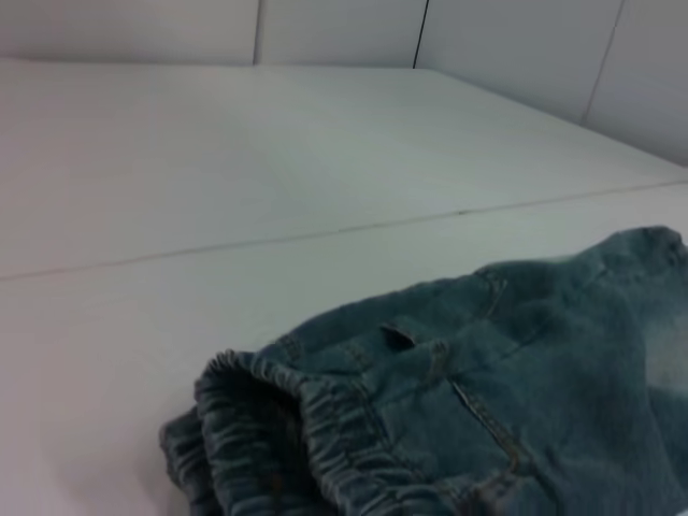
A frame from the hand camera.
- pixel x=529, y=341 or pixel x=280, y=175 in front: pixel x=529, y=341
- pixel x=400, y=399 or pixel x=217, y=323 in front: pixel x=400, y=399
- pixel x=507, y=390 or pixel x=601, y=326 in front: pixel x=507, y=390
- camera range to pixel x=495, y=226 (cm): 64.6
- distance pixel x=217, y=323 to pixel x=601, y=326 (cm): 25.3
